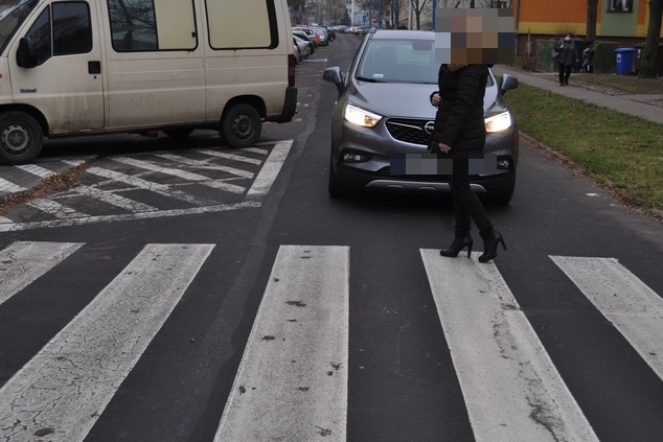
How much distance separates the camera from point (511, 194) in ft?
30.8

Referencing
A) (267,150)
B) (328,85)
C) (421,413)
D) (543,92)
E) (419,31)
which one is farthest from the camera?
(328,85)

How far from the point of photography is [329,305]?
603 centimetres

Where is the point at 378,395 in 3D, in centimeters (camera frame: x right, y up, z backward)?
(24, -90, -457)

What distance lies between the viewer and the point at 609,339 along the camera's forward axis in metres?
5.52

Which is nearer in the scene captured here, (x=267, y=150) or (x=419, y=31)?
(x=419, y=31)

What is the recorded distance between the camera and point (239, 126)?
13912 millimetres

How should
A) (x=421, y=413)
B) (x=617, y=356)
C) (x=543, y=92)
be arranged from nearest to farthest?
1. (x=421, y=413)
2. (x=617, y=356)
3. (x=543, y=92)

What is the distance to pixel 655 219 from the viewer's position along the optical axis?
9177 mm

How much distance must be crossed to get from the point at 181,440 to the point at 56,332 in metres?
1.78

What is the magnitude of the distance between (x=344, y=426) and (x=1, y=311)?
2.85 metres

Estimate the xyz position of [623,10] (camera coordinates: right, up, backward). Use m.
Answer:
(15.82, 11.38, -47.96)

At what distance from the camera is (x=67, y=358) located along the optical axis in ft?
16.5

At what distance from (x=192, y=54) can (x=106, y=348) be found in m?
8.55

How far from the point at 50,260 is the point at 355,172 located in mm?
3171

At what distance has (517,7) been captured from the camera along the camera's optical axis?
53.6 m

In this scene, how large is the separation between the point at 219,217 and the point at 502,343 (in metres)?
4.12

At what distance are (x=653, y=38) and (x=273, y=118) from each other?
20.2 m

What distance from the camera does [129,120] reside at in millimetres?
12759

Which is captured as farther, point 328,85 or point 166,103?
point 328,85

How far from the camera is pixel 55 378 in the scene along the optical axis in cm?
474

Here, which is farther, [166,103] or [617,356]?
[166,103]

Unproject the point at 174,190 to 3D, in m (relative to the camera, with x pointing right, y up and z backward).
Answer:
(-1.83, 0.35, -10.27)
